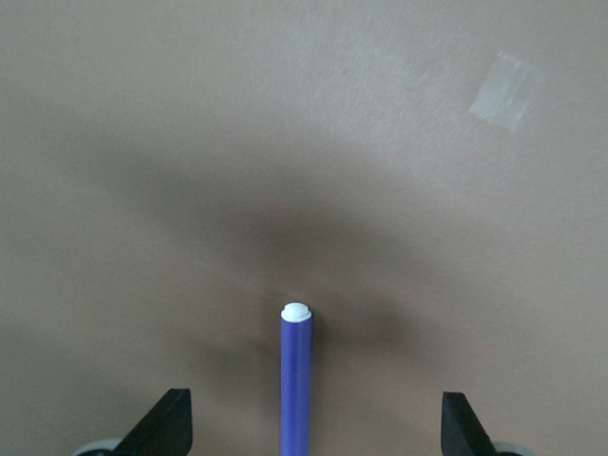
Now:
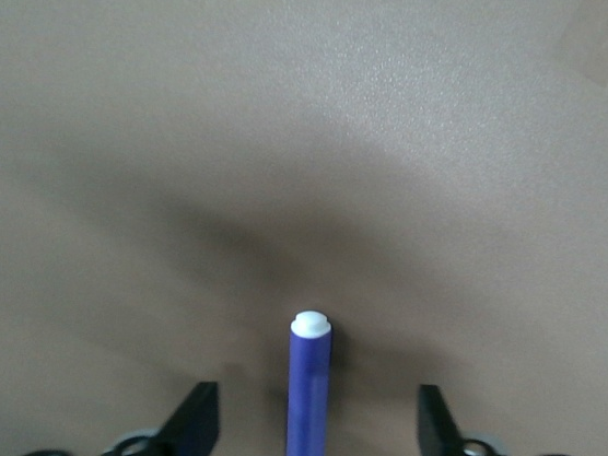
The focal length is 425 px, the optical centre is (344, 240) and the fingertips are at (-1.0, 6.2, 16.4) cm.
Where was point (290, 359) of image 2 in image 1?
[281, 341]
